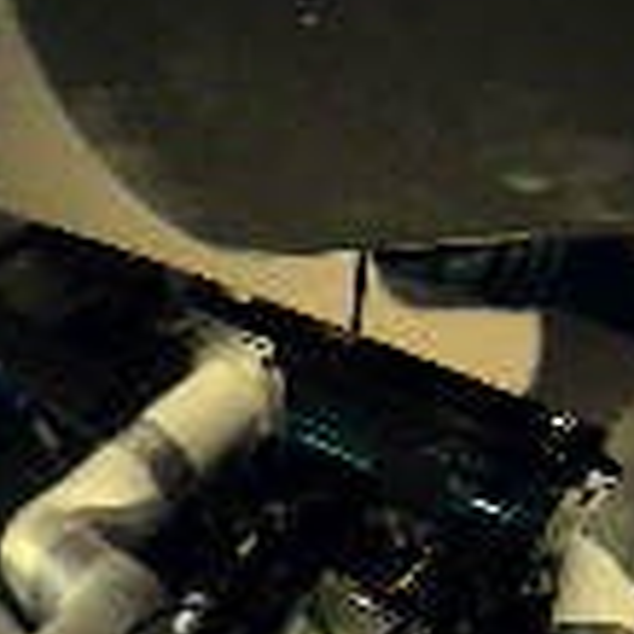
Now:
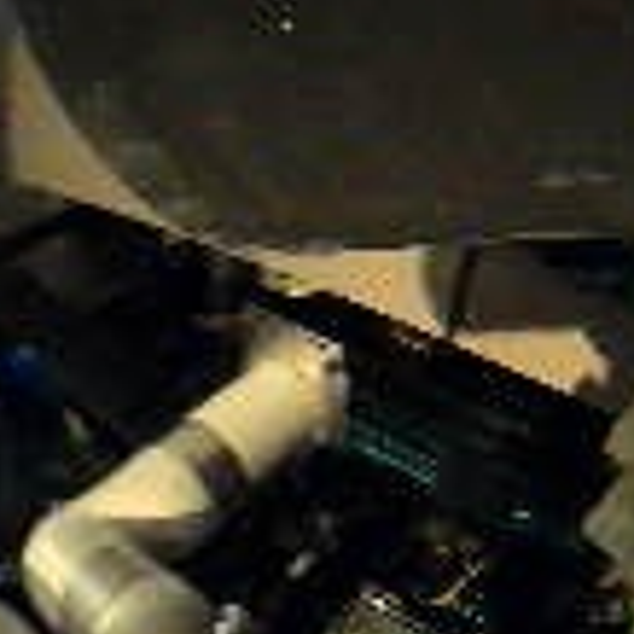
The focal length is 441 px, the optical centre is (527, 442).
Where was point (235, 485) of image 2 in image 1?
[183, 475]
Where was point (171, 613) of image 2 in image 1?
[125, 589]
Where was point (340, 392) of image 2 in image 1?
[278, 387]
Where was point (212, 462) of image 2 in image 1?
[159, 455]
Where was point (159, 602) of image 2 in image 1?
[114, 579]
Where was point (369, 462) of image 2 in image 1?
[315, 453]
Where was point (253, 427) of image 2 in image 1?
[199, 421]
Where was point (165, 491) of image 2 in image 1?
[119, 482]
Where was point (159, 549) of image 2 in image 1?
[115, 534]
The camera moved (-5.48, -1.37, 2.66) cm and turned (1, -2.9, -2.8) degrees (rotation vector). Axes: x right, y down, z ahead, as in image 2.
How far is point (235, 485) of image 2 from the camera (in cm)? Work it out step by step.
Same point in image 1: (183, 475)
Lens distortion: too large to triangulate
Estimated depth ≈ 33.5 cm
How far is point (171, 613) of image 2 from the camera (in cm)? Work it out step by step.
Same point in image 1: (125, 589)
Lens distortion: too large to triangulate
Estimated depth ≈ 22.0 cm
